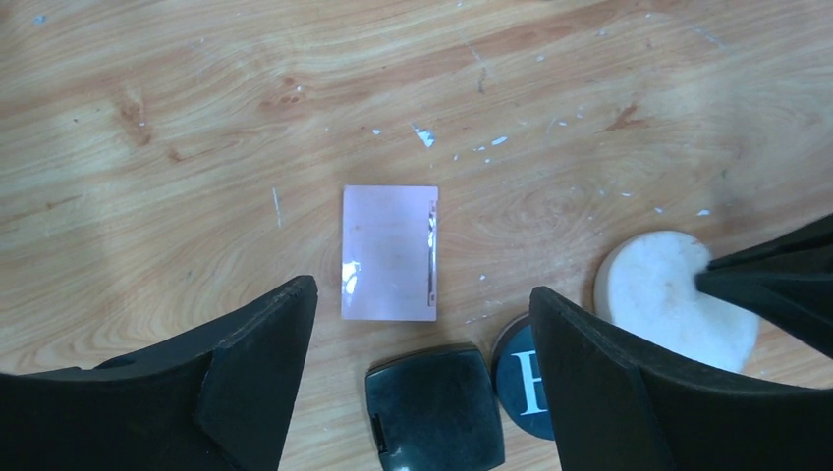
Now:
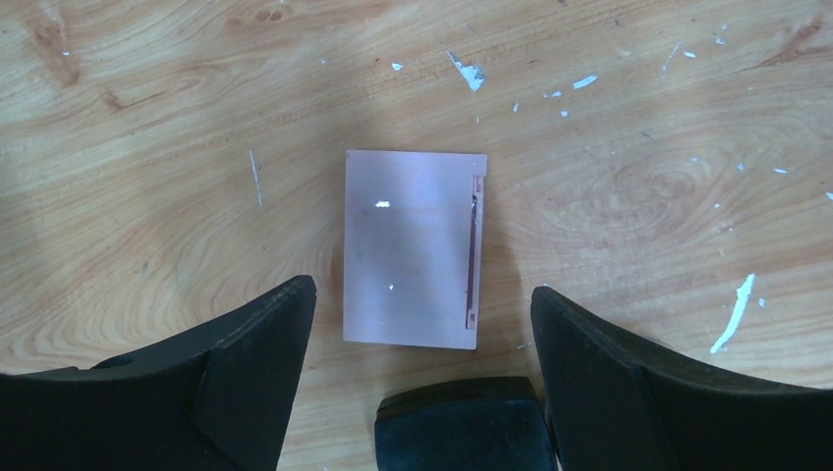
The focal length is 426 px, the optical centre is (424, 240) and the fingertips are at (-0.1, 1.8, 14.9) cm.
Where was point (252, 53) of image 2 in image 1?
[277, 123]
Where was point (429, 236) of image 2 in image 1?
[400, 242]
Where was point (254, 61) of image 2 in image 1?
[278, 128]
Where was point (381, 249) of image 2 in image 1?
[368, 253]
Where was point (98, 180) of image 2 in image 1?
[158, 211]
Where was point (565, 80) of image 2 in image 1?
[486, 140]
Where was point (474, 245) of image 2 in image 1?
[432, 249]
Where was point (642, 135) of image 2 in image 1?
[538, 174]
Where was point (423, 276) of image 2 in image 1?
[397, 270]
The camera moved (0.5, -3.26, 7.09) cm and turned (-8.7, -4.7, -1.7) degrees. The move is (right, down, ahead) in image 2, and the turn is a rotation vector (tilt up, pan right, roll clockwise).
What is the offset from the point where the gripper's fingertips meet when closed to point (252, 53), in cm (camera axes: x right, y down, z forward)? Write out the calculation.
In image 1: (277, 123)
Lens distortion: small
Corrected for the turn = (277, 123) rotated by (8.7, 4.7, 1.7) degrees = (313, 50)
Shift in x = 313 - 252 = 61 px
Pixels from centre = 313 - 424 = -111 px
Depth = (focal length * move right - pixels from centre * move ahead) / shift = (426 * 0.5 - (-111) * 7.09) / 61 = (213 - (-786.99)) / 61 = 999.99 / 61 = 16.4 cm
Right of the camera = (x - centre x) * depth / focal length = (252 - 424) * 16.4 / 426 = -6.6 cm
Down from the camera = (y - centre y) * depth / focal length = (53 - 240) * 16.4 / 426 = -7.2 cm
From the fingertips = (right, down, depth) - fingertips = (-6.6, -7.2, 16.4) - (-0.1, 1.8, 14.9) = (-6.5, -9.0, 1.5) cm
Between the fingers? no
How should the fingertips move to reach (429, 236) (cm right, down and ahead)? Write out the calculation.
In image 1: (400, 242)
Lens distortion: small
Corrected for the turn = (400, 242) rotated by (8.7, 4.7, 1.7) degrees = (436, 177)
Shift in y = 177 - 236 = -59 px
Pixels from centre = 177 - 240 = -63 px
Depth = (focal length * move down - pixels from centre * move ahead) / shift = (426 * (-3.26) - (-63) * 7.09) / (-59) = (-1388.76 - (-446.67)) / (-59) = -942.09 / (-59) = 16.0 cm
Right of the camera = (x - centre x) * depth / focal length = (429 - 424) * 16.0 / 426 = 0.2 cm
Down from the camera = (y - centre y) * depth / focal length = (236 - 240) * 16.0 / 426 = -0.2 cm
From the fingertips = (right, down, depth) - fingertips = (0.2, -0.2, 16.0) - (-0.1, 1.8, 14.9) = (0.3, -2.0, 1.1) cm
Between the fingers? no
